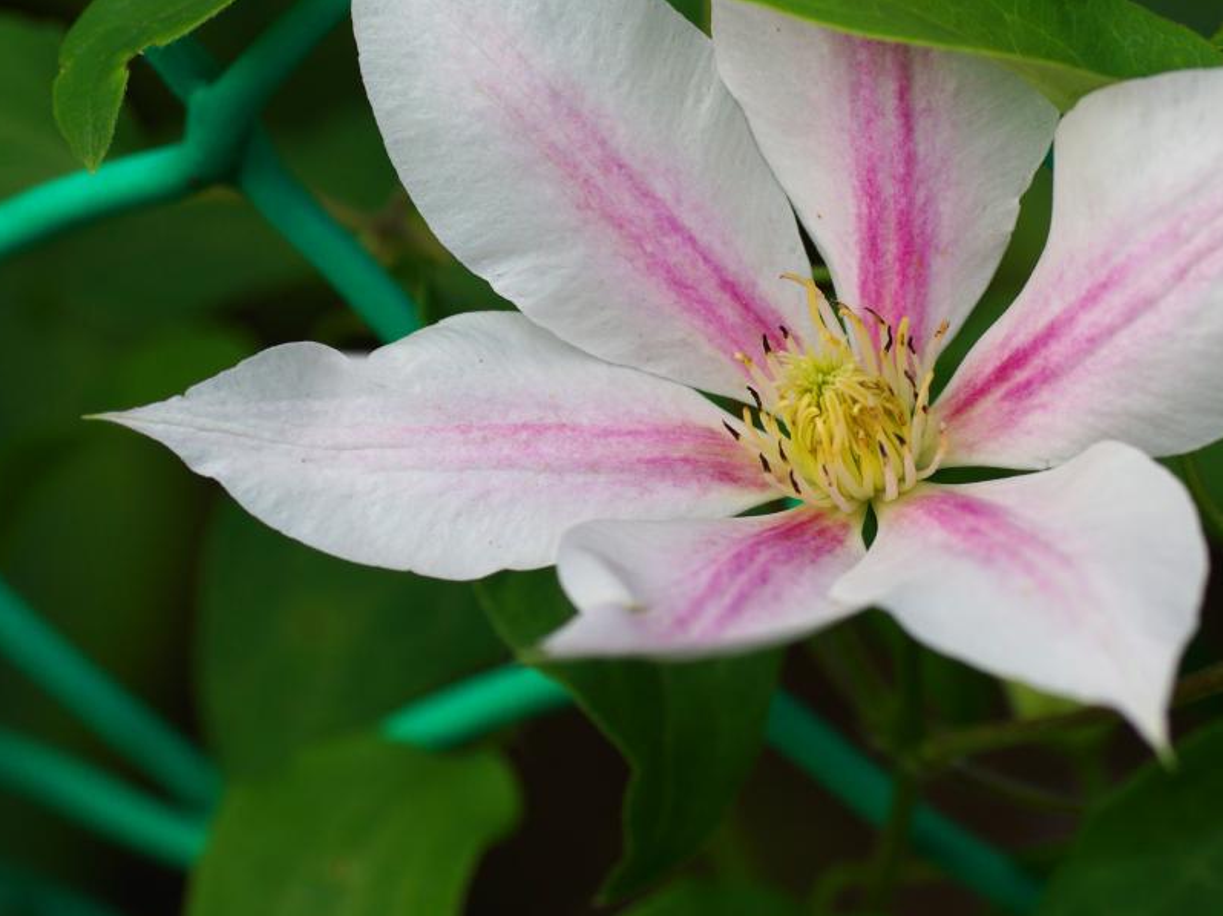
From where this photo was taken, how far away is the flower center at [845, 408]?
Around 280 mm
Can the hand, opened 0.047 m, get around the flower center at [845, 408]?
Yes
